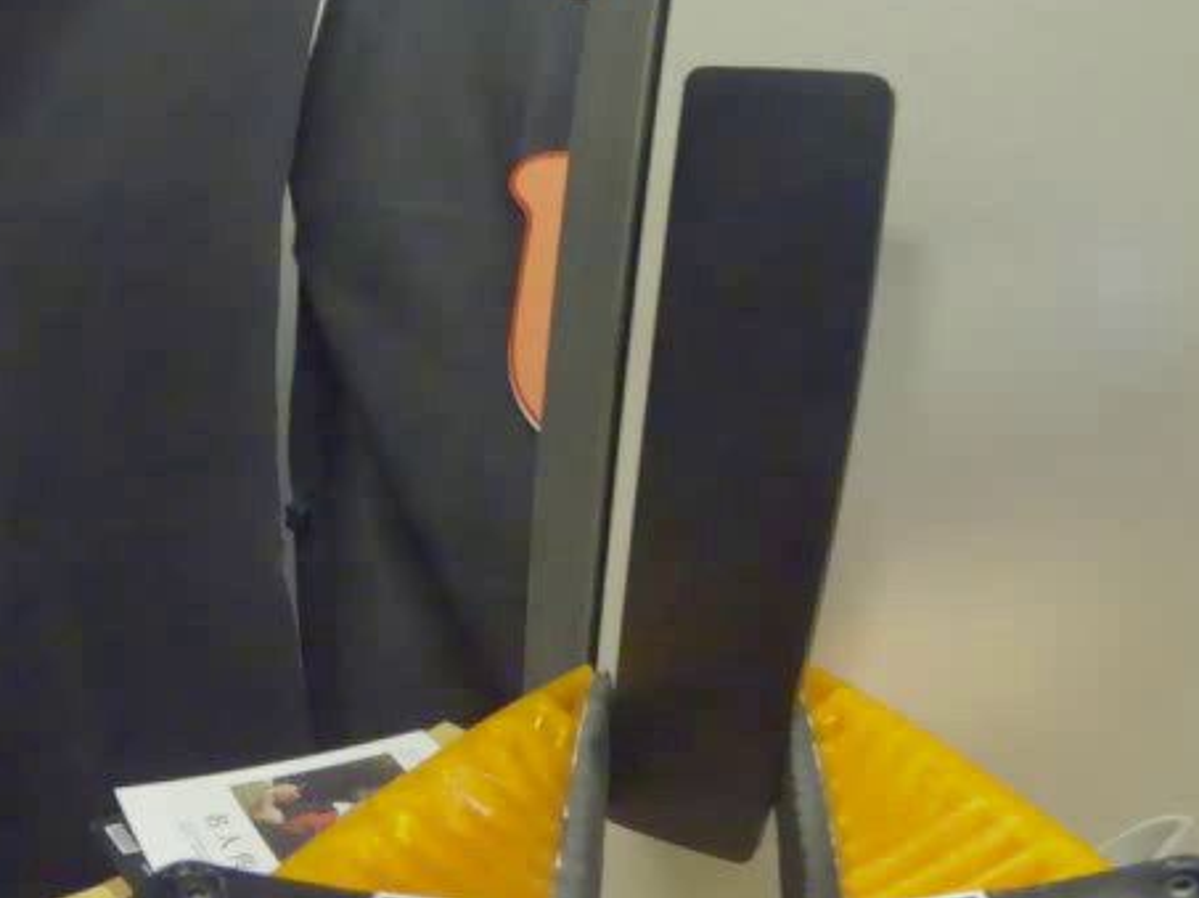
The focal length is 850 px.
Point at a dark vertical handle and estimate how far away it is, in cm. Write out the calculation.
Pixel: (763, 305)
Endpoints: (641, 444), (843, 472)
Span in the image = √((843 − 641)² + (472 − 444)²) = 204 px
Physical span ≈ 3.0 cm
Distance = focal length × physical span / span in the image = 850 × 3.0 / 204 = 12.5 cm
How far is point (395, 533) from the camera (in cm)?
91.0
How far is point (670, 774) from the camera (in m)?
0.127
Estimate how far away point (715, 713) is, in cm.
12.4
